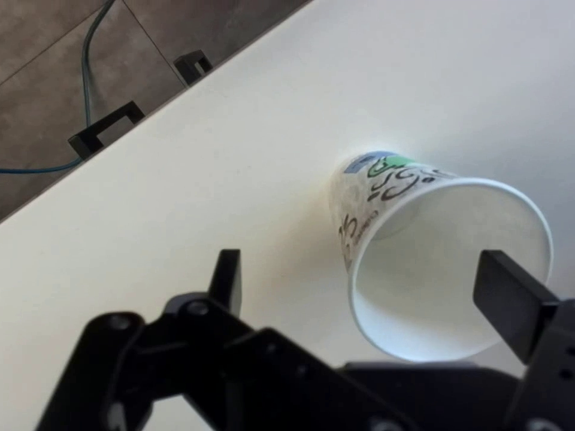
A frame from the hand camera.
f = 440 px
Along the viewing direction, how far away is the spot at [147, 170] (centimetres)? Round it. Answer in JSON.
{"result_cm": 27}
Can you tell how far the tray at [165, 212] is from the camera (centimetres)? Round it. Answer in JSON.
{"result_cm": null}
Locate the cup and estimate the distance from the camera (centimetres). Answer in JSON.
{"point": [361, 206], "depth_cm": 21}
